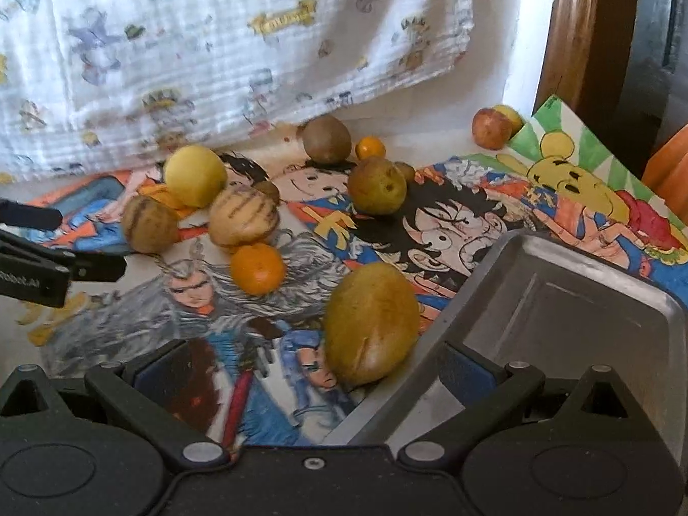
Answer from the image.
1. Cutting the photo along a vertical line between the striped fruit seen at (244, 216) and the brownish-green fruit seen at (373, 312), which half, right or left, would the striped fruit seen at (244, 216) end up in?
left
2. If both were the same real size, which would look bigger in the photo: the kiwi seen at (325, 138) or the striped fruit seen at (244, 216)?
the striped fruit
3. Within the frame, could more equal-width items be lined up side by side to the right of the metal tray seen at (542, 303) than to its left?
no
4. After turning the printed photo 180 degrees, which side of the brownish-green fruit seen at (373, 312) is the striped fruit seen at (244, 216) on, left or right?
right
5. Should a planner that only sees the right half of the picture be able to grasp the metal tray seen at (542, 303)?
yes
